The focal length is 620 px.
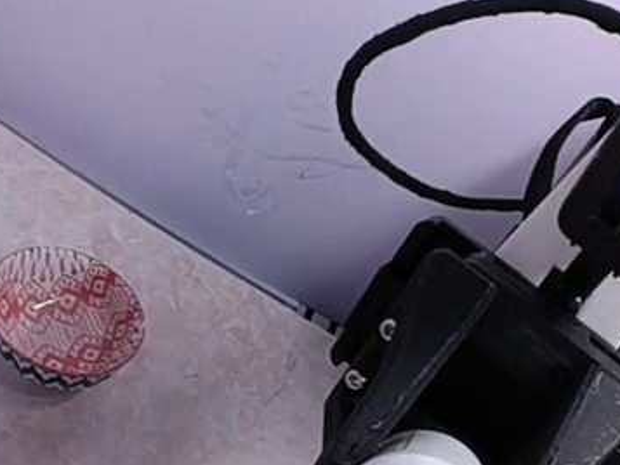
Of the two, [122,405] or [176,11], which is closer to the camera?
[122,405]

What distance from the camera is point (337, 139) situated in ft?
2.068

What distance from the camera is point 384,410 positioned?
0.410 feet

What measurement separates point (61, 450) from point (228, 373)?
16.9 centimetres

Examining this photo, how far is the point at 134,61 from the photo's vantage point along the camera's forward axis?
0.642m

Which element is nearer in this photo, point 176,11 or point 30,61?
point 176,11

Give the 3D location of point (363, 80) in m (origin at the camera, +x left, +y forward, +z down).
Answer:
(-0.051, 0.594, -0.150)

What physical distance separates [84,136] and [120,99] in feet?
0.228

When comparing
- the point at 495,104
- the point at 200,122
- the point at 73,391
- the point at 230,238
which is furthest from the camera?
the point at 230,238

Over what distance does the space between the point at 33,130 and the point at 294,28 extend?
0.353 m

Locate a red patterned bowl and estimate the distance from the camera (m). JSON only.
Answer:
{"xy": [65, 318], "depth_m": 0.441}

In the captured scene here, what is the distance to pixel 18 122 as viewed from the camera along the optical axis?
70.6cm

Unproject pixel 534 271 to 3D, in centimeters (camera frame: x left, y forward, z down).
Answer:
(-7.0, 18.3, 1.2)

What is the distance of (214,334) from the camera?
0.536 metres

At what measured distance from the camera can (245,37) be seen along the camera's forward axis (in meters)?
0.606

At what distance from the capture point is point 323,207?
2.172 ft

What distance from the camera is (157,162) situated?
68.5cm

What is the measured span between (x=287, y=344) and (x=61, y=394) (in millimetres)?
232
